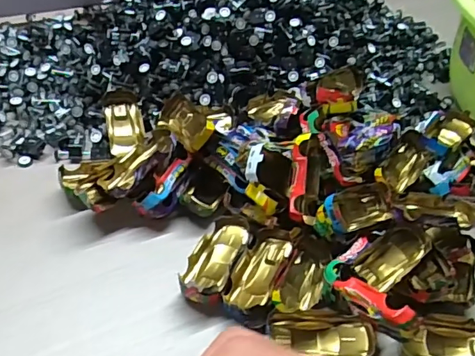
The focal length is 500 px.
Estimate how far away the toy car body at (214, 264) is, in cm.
33.6
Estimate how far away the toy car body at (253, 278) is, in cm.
33.4
